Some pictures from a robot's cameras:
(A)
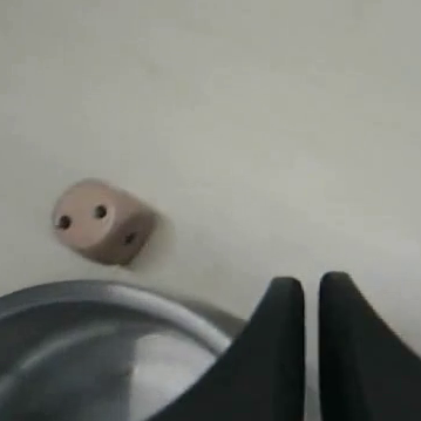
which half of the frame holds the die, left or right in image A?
left
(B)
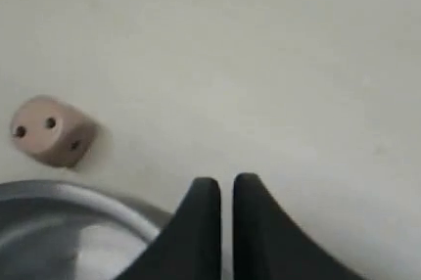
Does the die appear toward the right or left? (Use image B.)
left
